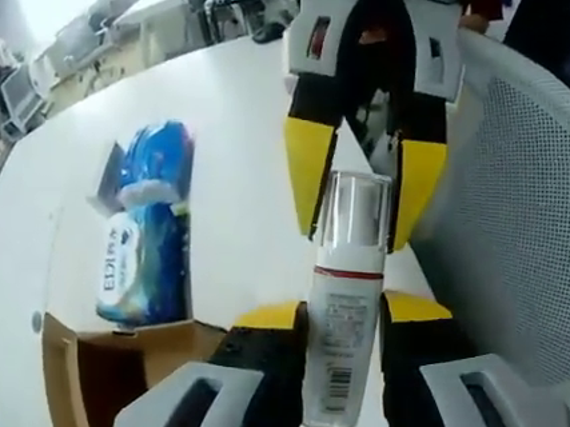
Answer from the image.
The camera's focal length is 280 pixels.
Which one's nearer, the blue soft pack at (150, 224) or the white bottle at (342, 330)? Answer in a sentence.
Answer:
The nearer one is the white bottle.
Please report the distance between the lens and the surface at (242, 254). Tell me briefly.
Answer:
Roughly 32.8 cm.
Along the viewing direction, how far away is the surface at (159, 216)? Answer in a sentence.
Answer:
Its depth is about 32.2 cm.
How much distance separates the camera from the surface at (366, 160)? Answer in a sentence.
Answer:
The depth is 36.7 cm.
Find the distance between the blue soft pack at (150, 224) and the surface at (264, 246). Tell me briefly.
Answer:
Straight line: 13.7 cm.
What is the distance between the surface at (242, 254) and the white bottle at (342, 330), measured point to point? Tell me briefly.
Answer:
About 23.5 cm, straight-line.
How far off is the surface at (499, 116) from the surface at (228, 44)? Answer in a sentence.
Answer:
That's roughly 70.3 cm.
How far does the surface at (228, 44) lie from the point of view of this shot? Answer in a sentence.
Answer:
It's 66.4 cm away.
